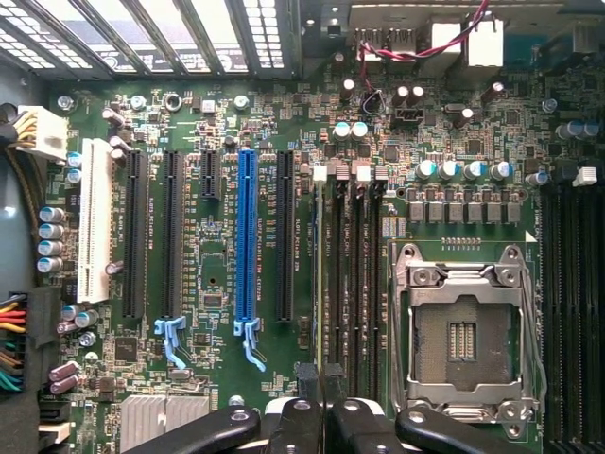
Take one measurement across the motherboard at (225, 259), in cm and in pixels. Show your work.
Physical size ≈ 27.4 cm
Edge pixels: (42, 260), (541, 258)
Apparent size = √((541 - 42)² + (260 - 258)²) = 499 px
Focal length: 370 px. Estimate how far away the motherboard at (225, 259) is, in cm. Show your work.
Depth = focal length · physical size / apparent size = 370 · 27.4 / 499 = 20.3 cm
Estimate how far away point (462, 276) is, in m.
0.198
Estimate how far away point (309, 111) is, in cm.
21.0
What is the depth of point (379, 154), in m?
0.208
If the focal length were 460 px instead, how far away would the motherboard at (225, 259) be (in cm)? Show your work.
Depth = focal length · physical size / apparent size = 460 · 27.4 / 499 = 25.3 cm
